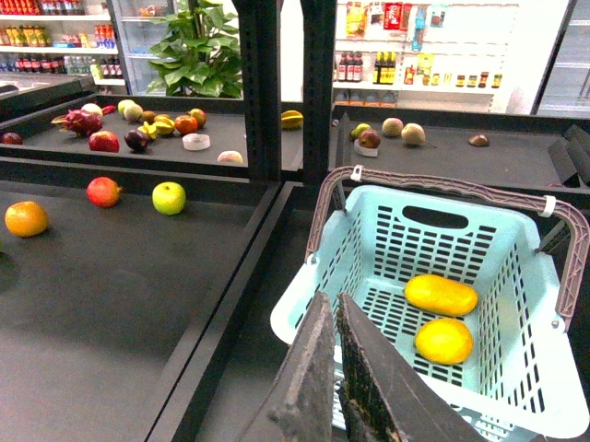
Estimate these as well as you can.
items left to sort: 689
What depth would a depth sensor at the camera report for the elongated yellow-orange mango located at <442, 296>? Reply in plain English.
It's roughly 61.6 cm from the lens.
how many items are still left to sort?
there are 689 items left to sort.
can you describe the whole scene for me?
it looks like a store with dark counters and a pale basket on the right holding two yellow fruits. assorted fruit is spread out on the left and further back. behind that there are shelves of bottles and cans, plus a leafy green plant.
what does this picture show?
a light teal basket with two yellow fruits in it sits on a dark surface in a shop-like place, with more fruit and shelves of drinks behind it.
does the light teal slotted plastic basket located at <368, 241> sit further than 90 cm away from the lens
No
Which is nearer to the camera, would you say: the rounder yellow lemon located at <443, 340> or the brown arched handle located at <442, 187>? Reply in plain English.
Closer: the brown arched handle
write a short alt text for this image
a pale teal shopping basket holding two yellow fruits, with loose fruit and stocked shelves in the background.
What's the camera depth reading for point <289, 293>? Reply in plain English.
Point <289, 293> sits about 42.8 cm away.
